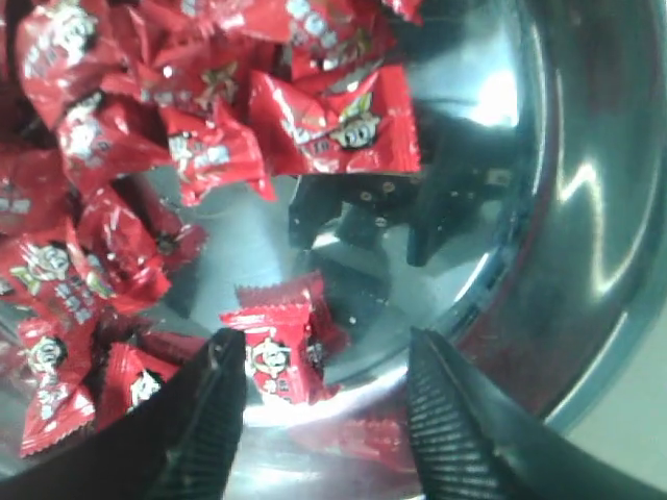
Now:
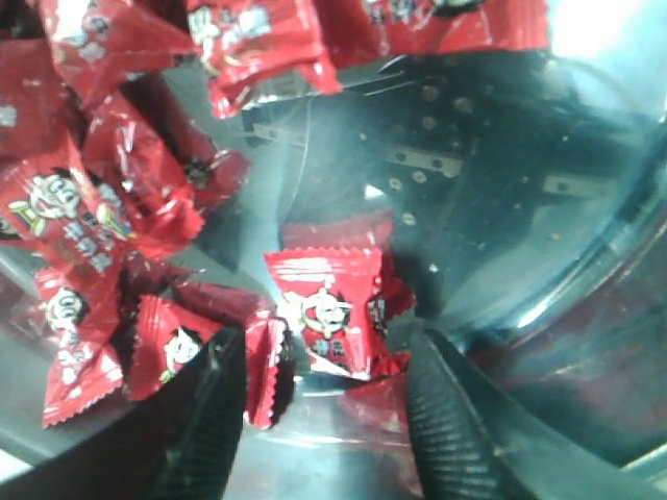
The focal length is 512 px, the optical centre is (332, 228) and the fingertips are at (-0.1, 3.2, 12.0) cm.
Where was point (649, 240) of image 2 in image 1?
[501, 301]
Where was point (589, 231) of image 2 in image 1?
[462, 294]
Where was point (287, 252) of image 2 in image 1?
[238, 311]
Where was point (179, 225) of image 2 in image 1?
[151, 287]
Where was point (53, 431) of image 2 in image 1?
[30, 460]
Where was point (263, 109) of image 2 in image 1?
[221, 201]
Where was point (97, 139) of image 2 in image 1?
[89, 220]
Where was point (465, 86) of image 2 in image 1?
[367, 184]
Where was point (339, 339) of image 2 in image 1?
[283, 378]
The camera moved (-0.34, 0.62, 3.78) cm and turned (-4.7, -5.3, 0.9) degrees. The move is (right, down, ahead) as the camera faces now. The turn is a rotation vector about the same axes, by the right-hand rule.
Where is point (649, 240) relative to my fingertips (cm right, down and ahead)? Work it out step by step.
Match in image 1: (501, 301)
Lens distortion: small
Corrected for the turn = (501, 301) rotated by (4.7, 5.3, -0.9) degrees = (555, 257)
Parallax in x = 555 - 649 = -94 px
Pixels from centre = 555 - 332 = 223 px
Depth = (focal length * move right - pixels from centre * move ahead) / parallax = (512 * (-0.34) - 223 * 3.78) / (-94) = (-174.08 - 842.94) / (-94) = -1017.02 / (-94) = 10.8 cm
Right of the camera = (x - centre x) * depth / focal length = (649 - 332) * 10.8 / 512 = 6.7 cm
Down from the camera = (y - centre y) * depth / focal length = (240 - 228) * 10.8 / 512 = 0.3 cm
Offset = (right, down, depth) - fingertips = (6.7, 0.3, 10.8) - (-0.1, 3.2, 12.0) = (6.8, -2.9, -1.2) cm
If I closed now, would that point be between the fingertips? no
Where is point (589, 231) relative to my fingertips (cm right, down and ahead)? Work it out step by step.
Match in image 1: (462, 294)
Lens distortion: small
Corrected for the turn = (462, 294) rotated by (4.7, 5.3, -0.9) degrees = (513, 250)
Parallax in x = 513 - 589 = -76 px
Pixels from centre = 513 - 332 = 181 px
Depth = (focal length * move right - pixels from centre * move ahead) / parallax = (512 * (-0.34) - 181 * 3.78) / (-76) = (-174.08 - 684.18) / (-76) = -858.26 / (-76) = 11.3 cm
Right of the camera = (x - centre x) * depth / focal length = (589 - 332) * 11.3 / 512 = 5.7 cm
Down from the camera = (y - centre y) * depth / focal length = (231 - 228) * 11.3 / 512 = 0.1 cm
Offset = (right, down, depth) - fingertips = (5.7, 0.1, 11.3) - (-0.1, 3.2, 12.0) = (5.8, -3.1, -0.7) cm
If I closed now, would that point be between the fingertips? no
